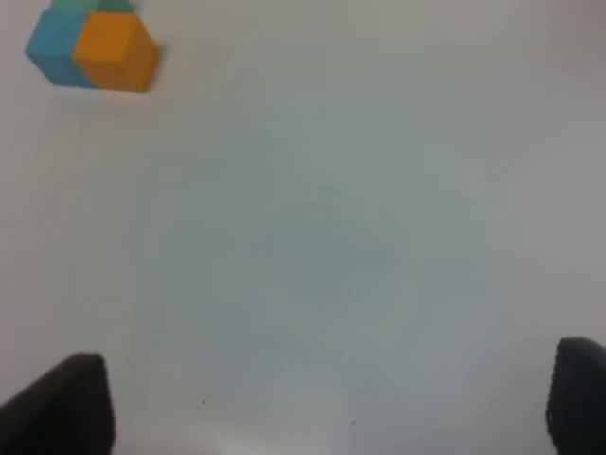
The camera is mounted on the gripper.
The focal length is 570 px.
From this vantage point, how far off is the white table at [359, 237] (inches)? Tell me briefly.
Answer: The depth of the white table at [359, 237] is 14.4 inches.
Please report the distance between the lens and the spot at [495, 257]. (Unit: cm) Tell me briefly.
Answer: In this image, the depth of the spot at [495, 257] is roughly 34.7 centimetres.
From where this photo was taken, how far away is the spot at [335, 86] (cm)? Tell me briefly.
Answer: Along the camera's viewing axis, the spot at [335, 86] is 41.8 centimetres out.
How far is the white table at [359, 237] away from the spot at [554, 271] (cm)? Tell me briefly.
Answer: Going straight from the white table at [359, 237] to the spot at [554, 271] covers 11.6 centimetres.
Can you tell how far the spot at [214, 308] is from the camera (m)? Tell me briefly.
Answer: From the lens, the spot at [214, 308] is about 0.363 metres away.
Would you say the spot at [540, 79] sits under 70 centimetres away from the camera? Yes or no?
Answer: yes
